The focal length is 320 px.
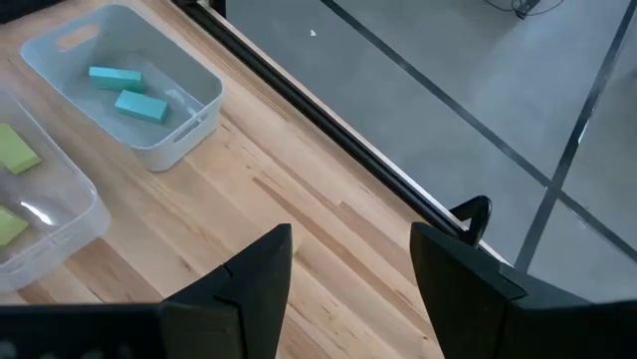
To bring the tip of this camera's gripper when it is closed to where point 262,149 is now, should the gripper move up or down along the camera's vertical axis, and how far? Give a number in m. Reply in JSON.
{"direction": "up", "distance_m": 0.065}

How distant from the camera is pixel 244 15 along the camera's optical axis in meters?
1.748

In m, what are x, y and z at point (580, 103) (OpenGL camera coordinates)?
(1.824, 0.549, -2.284)

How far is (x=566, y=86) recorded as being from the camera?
2.322 metres

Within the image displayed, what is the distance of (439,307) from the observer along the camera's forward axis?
8.6 cm

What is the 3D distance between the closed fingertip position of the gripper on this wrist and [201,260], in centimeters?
34.2

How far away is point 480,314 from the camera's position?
0.225 feet

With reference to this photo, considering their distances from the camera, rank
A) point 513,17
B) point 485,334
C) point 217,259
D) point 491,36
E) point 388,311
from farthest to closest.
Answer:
point 513,17 → point 491,36 → point 388,311 → point 217,259 → point 485,334

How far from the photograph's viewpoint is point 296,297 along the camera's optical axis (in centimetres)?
41.3

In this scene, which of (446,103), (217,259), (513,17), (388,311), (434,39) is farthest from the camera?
(513,17)

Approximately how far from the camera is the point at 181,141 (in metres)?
0.398

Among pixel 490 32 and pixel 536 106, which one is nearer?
pixel 536 106

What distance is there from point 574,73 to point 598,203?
3.579 ft

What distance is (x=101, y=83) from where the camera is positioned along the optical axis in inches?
17.01

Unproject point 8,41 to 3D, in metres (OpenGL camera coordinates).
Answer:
(-0.434, 0.190, -0.440)

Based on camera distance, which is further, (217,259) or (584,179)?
(584,179)

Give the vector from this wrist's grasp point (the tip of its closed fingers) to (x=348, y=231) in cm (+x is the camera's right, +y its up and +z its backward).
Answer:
(2.4, -5.6, -35.9)

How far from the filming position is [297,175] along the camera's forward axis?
48.1cm

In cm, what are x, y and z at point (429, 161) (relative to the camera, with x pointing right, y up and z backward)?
(54.5, 10.0, -169.0)

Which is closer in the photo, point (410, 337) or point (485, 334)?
point (485, 334)

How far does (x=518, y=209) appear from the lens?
172.8 centimetres

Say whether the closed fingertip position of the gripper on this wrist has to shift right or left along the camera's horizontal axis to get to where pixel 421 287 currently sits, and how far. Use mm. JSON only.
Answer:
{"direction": "right", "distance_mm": 19}

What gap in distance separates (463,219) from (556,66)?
8.332ft

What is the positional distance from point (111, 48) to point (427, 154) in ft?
4.949

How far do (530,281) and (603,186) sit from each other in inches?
101.25

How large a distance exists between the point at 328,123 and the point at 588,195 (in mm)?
2128

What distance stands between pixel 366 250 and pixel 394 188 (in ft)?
0.363
